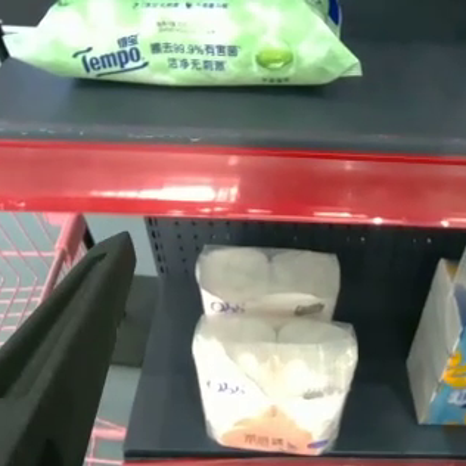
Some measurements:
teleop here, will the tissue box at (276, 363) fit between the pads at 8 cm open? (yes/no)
no
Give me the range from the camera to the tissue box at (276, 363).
approximately 49.6 cm
